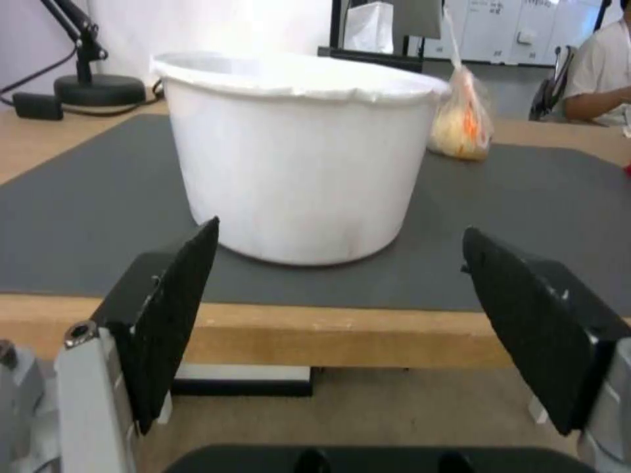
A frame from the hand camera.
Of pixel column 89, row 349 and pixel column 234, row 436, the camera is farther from pixel column 234, row 436.
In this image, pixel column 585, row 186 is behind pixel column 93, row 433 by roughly 35 cm.
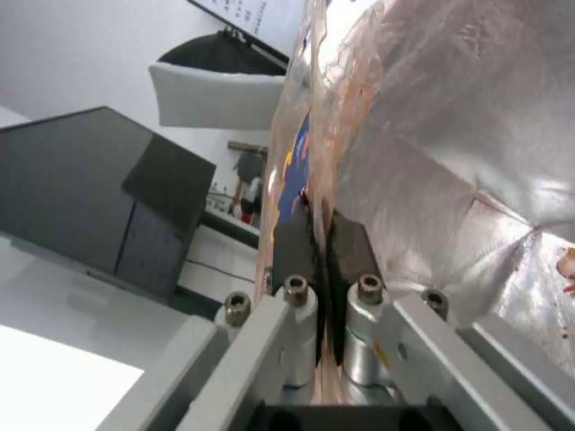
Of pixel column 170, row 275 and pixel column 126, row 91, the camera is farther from pixel column 126, row 91.
